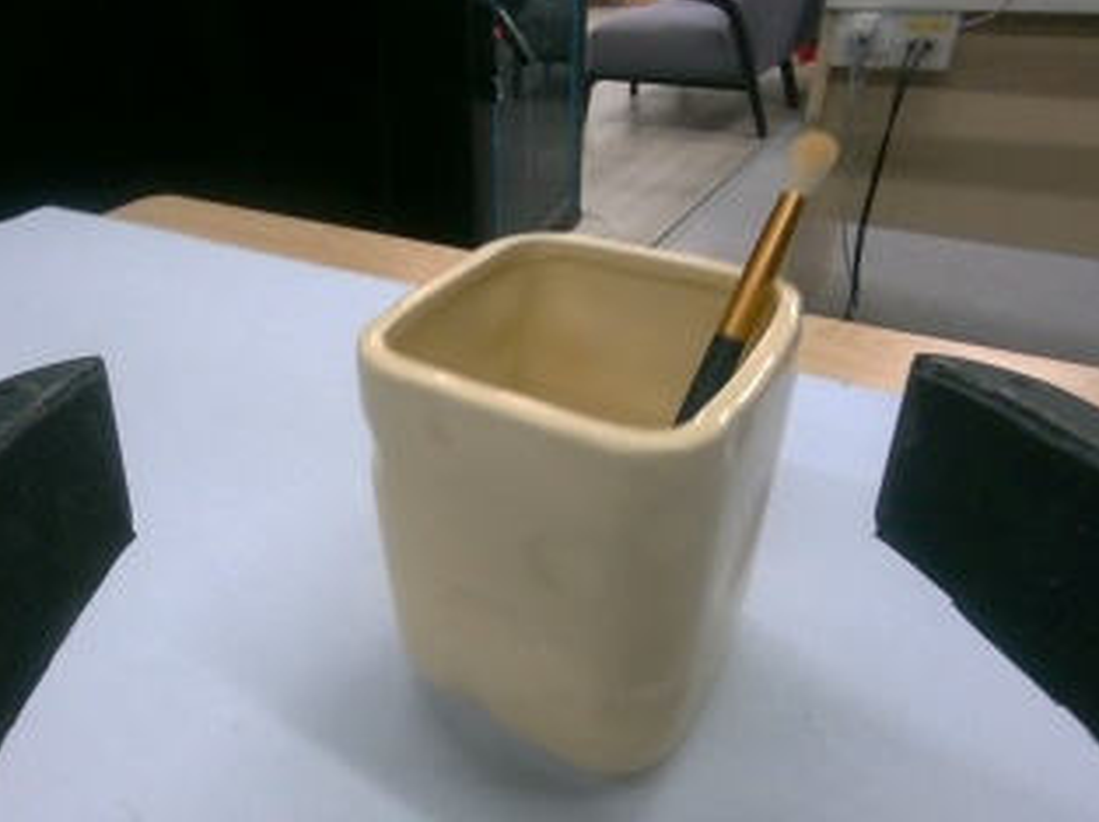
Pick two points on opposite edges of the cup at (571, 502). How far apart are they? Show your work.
Real span ~ 13.6 cm
Endpoints: (557, 758), (586, 238)
Span in pixels = sqrt((586 - 557)**2 + (758 - 238)**2) = 521 px
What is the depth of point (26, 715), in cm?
22.4
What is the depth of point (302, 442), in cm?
32.9
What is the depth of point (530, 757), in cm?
20.2
